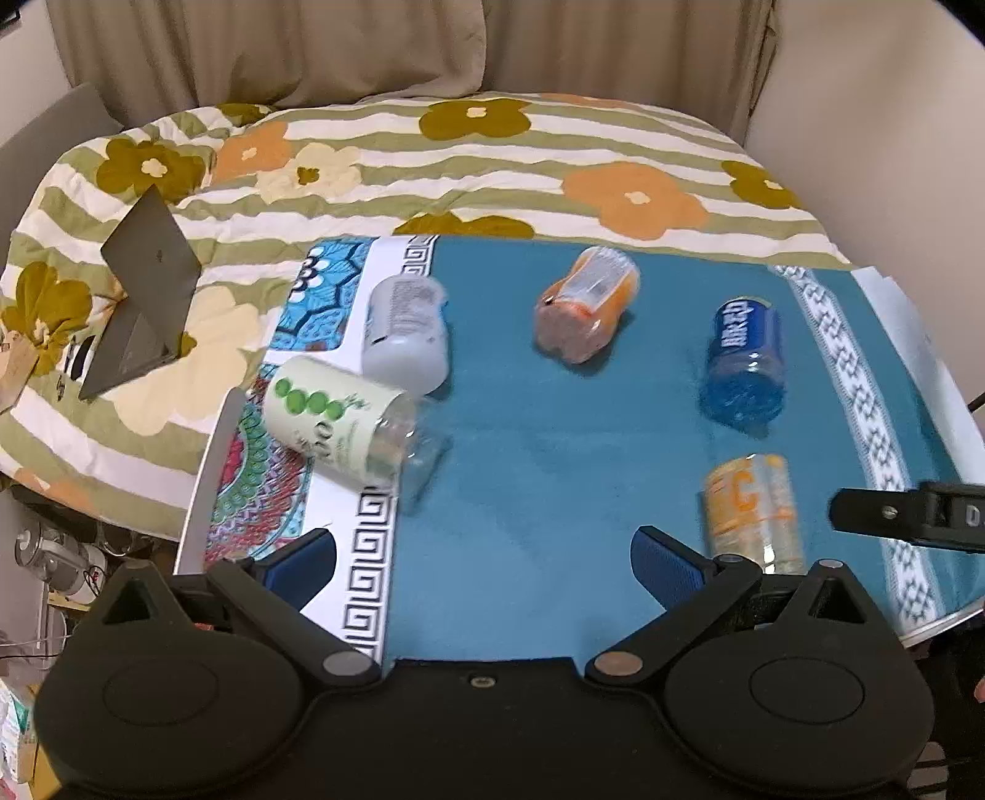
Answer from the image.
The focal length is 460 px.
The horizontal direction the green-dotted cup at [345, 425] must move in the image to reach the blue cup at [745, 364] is right.
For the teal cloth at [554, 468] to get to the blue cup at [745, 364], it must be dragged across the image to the right.
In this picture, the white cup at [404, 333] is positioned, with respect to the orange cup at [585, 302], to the left.
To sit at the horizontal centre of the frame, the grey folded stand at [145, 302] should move right.
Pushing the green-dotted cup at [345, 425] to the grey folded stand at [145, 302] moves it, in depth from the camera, farther
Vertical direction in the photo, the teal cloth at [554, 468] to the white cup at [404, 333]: up.
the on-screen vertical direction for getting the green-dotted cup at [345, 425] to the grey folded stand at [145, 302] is up
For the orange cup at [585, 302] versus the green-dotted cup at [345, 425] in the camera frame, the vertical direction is up.
